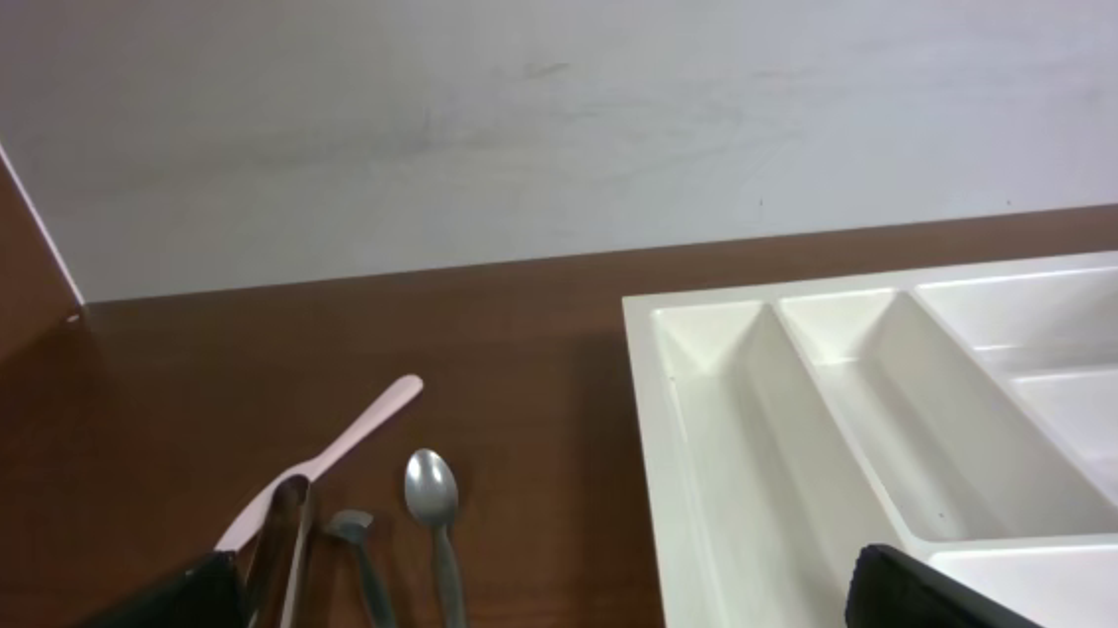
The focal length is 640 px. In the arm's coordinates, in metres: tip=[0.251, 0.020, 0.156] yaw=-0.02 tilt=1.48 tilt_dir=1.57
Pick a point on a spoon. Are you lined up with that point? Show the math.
Spoon: at (427, 474)
Spot straight below the gripper: below the image
Offset right in the image ≈ -0.082 m
Offset up in the image ≈ 0.188 m
Image right, in the arm's axes = (cos(yaw), sin(yaw)) = (cos(-0.02), sin(-0.02)) = (1.000, -0.020)
Image up, in the arm's axes = (-sin(yaw), cos(yaw)) = (0.020, 1.000)
Move = offset right × image right + offset up × image up = -0.082 × (1.000, -0.020) + 0.188 × (0.020, 1.000) = (-0.078, 0.190) m
Target = tip + move = (0.251, 0.020) + (-0.078, 0.190) = (0.173, 0.210) m
Length of the move = √((-0.078)² + 0.190²) = 0.205 m
Lined up (within 0.02 m)? 0.205 ≥ 0.02, so no
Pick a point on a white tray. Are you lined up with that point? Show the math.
White tray: at (929, 411)
Spot straight below the gripper: below the image
Offset right in the image ≈ 0.194 m
Offset up in the image ≈ 0.229 m
Image right, in the arm's axes = (cos(yaw), sin(yaw)) = (cos(-0.02), sin(-0.02)) = (1.000, -0.020)
Image up, in the arm's axes = (-sin(yaw), cos(yaw)) = (0.020, 1.000)
Move = offset right × image right + offset up × image up = 0.194 × (1.000, -0.020) + 0.229 × (0.020, 1.000) = (0.199, 0.225) m
Target = tip + move = (0.251, 0.020) + (0.199, 0.225) = (0.450, 0.245) m
Length of the move = √(0.199² + 0.225²) = 0.300 m
Lined up (within 0.02 m)? 0.300 ≥ 0.02, so no
